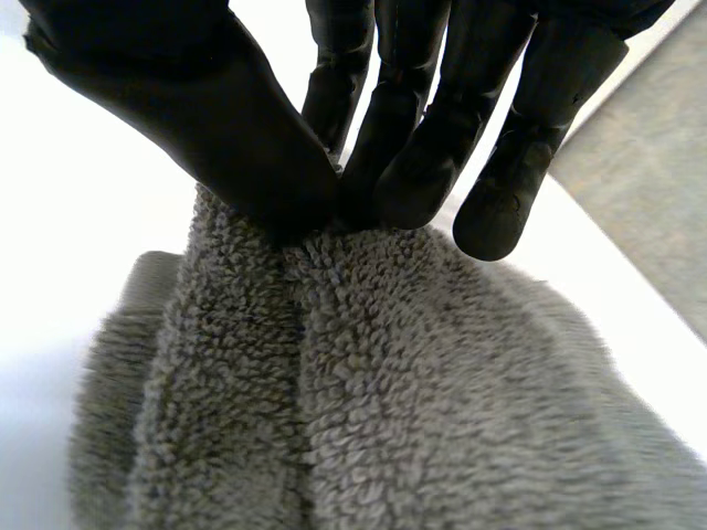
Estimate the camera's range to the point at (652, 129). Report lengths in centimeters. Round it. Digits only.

69

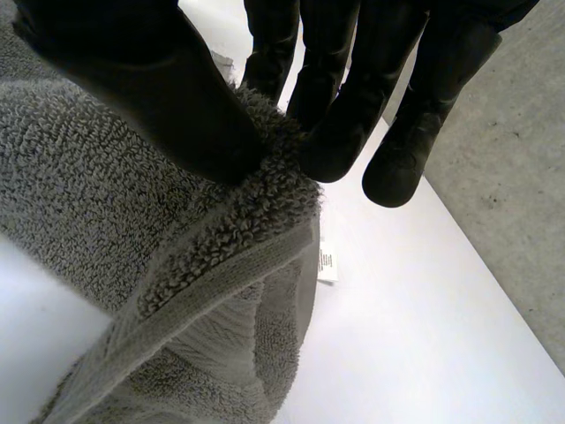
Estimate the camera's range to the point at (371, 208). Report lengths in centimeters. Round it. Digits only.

48

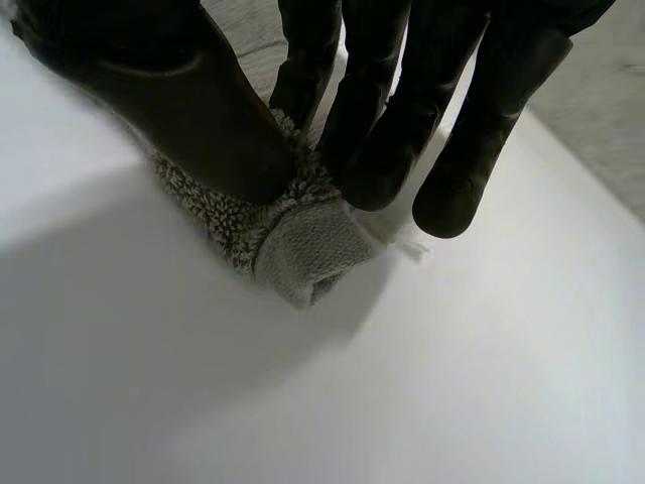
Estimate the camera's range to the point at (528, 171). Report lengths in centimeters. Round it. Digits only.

38

